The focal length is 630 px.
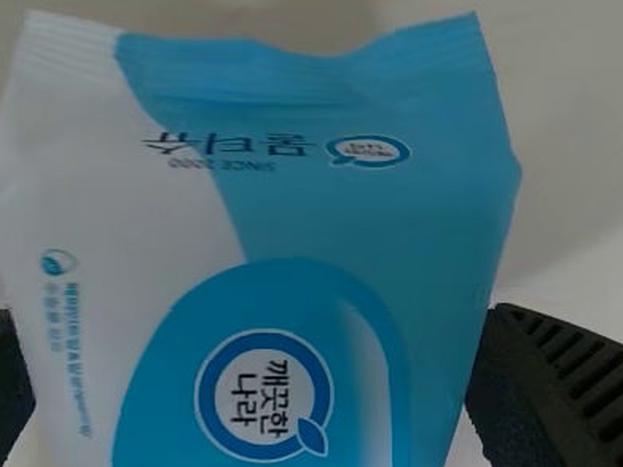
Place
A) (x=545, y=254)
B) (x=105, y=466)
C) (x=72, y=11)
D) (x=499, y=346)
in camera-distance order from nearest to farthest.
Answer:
(x=105, y=466) < (x=499, y=346) < (x=72, y=11) < (x=545, y=254)

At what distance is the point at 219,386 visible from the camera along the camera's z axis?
7.7 cm

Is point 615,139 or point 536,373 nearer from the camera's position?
point 536,373

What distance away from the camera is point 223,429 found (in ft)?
0.252

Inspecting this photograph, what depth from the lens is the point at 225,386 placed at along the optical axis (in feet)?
0.251

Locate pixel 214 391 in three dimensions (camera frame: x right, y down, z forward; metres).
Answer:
(-0.012, 0.020, 0.077)

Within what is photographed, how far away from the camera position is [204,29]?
13.1 centimetres

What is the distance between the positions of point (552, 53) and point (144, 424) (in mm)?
114

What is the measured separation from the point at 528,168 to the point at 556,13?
3.3cm

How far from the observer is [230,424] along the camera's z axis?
77 mm

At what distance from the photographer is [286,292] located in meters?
0.077

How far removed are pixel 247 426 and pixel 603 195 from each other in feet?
0.353

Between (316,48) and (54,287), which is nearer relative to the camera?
(54,287)

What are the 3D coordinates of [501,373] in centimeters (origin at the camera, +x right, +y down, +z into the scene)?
(3.0, 2.2, 9.7)

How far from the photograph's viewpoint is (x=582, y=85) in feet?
0.461

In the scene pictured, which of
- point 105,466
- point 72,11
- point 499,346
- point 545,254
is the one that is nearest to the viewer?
point 105,466

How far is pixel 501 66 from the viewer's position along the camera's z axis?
5.43 inches

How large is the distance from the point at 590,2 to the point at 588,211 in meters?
0.045

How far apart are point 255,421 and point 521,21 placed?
0.340 feet

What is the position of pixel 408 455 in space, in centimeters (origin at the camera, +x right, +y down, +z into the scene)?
(1.3, 2.9, 8.1)

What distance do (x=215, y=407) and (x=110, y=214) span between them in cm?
2.7

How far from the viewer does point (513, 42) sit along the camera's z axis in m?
0.137

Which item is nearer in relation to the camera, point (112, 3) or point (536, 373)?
point (536, 373)
